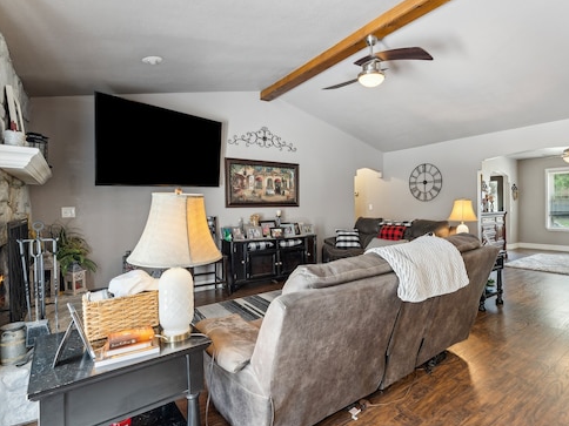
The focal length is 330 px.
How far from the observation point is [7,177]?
2658 millimetres

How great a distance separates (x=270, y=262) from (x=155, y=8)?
3.48 meters

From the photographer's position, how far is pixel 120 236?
454 centimetres

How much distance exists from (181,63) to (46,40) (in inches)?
48.3

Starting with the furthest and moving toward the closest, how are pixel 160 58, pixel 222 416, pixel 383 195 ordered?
pixel 383 195
pixel 160 58
pixel 222 416

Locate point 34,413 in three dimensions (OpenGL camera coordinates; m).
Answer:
(-1.48, -1.20, -2.14)

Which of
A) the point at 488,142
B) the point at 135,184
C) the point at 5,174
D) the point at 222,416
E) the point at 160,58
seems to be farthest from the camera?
the point at 488,142

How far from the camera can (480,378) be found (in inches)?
87.9

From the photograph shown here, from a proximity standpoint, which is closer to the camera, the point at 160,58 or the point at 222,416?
the point at 222,416

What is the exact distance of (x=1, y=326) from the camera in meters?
2.36

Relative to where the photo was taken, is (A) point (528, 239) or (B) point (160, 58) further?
(A) point (528, 239)

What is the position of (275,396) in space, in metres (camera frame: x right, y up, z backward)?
(-0.03, -0.85, -1.55)

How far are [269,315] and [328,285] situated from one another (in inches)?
12.2

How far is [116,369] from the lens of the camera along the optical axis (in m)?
1.36

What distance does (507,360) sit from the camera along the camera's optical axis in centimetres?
245

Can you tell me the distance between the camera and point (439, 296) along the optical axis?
2.02 metres

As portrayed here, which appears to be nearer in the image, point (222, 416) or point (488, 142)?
point (222, 416)

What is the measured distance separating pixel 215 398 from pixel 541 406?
1992mm

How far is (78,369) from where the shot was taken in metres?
1.37

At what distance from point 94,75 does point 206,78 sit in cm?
122

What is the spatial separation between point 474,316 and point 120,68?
13.6 ft

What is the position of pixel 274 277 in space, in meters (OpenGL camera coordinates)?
(-0.13, -1.00, -5.13)

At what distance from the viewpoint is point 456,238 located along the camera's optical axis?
2312 mm
